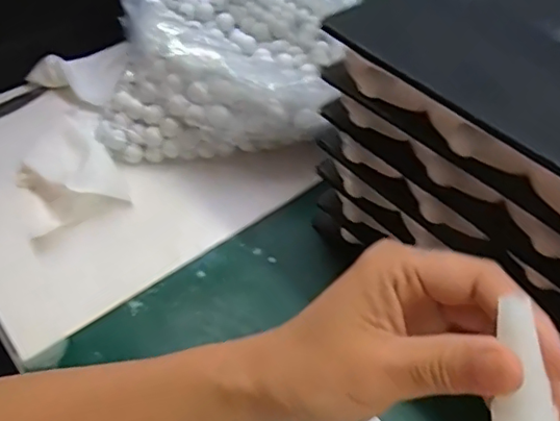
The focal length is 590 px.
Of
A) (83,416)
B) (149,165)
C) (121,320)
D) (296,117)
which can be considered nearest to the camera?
(83,416)

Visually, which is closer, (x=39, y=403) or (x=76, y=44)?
(x=39, y=403)

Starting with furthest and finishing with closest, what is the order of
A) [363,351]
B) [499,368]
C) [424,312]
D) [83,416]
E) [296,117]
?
1. [296,117]
2. [83,416]
3. [424,312]
4. [363,351]
5. [499,368]

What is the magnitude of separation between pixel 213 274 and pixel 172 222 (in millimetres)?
104

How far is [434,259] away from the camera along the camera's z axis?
0.755 feet

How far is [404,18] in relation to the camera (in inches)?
12.17

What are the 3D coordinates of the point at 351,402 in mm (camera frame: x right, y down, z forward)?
(27, 72, 227)

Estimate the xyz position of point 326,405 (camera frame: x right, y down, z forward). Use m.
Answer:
(0.018, 0.075, 0.231)

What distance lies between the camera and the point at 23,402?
0.279 meters

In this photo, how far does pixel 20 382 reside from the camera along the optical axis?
0.293 meters

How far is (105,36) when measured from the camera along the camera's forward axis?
60.0cm

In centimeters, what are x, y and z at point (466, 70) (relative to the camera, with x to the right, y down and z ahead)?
(8.9, -6.7, 28.1)

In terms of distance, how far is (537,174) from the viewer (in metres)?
0.259

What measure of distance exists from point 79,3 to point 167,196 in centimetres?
21.7

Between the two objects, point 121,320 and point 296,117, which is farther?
point 296,117

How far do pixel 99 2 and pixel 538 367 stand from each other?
0.514m

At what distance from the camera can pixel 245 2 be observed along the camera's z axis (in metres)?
0.558

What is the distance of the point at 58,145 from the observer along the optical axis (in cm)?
45.2

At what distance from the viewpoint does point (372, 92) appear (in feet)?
1.013

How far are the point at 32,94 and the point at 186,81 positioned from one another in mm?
181

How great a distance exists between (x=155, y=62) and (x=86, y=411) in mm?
282

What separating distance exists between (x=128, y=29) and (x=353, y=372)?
1.212 ft

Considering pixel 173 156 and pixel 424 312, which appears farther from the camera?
pixel 173 156
